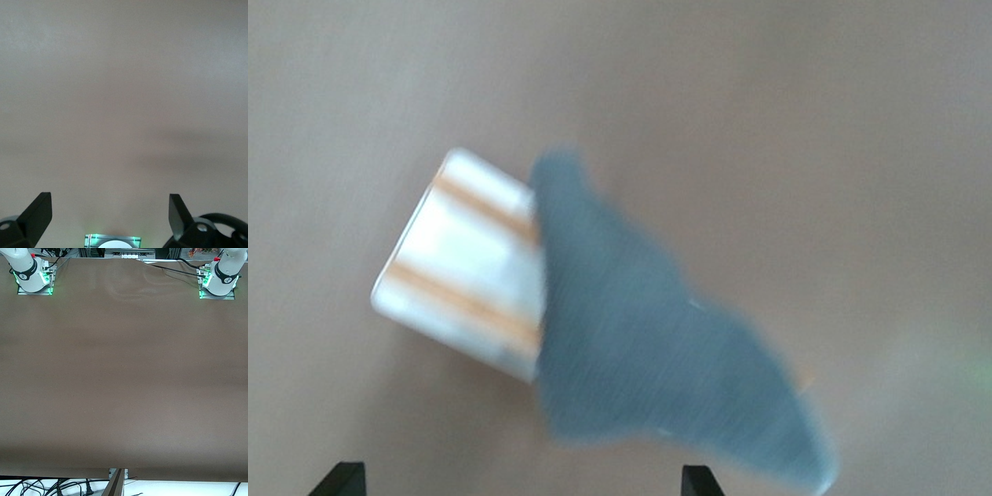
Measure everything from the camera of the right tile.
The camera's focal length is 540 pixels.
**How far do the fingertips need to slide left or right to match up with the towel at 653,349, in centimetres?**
6.2 centimetres right.

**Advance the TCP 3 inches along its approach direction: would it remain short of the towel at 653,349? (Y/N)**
Y.

